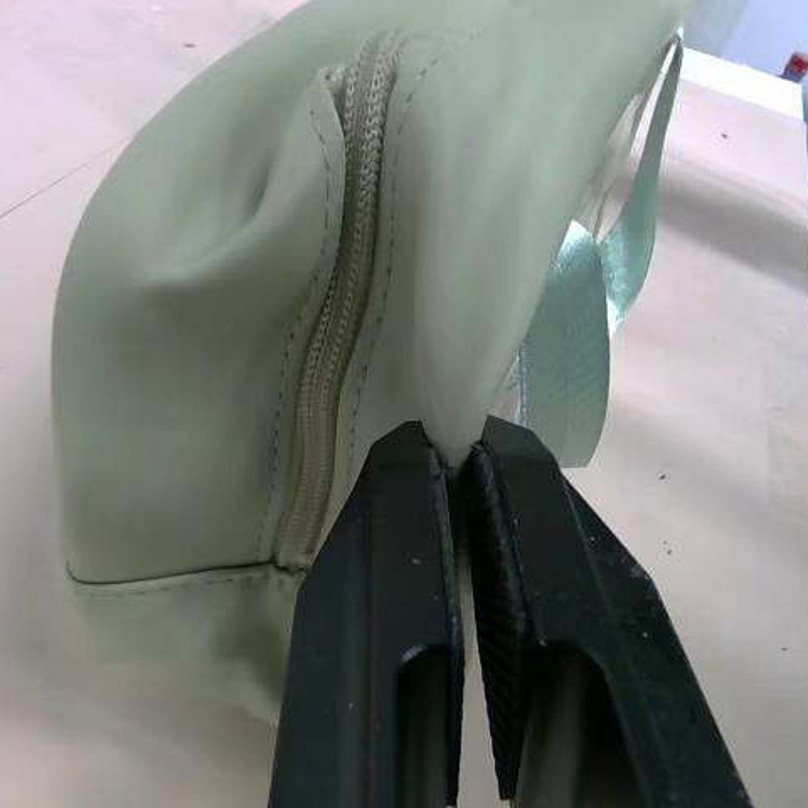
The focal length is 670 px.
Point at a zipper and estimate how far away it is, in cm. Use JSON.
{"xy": [362, 85], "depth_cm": 9.2}
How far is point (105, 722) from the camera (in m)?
0.165
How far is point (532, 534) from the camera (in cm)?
6.7
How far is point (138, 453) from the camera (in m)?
0.109
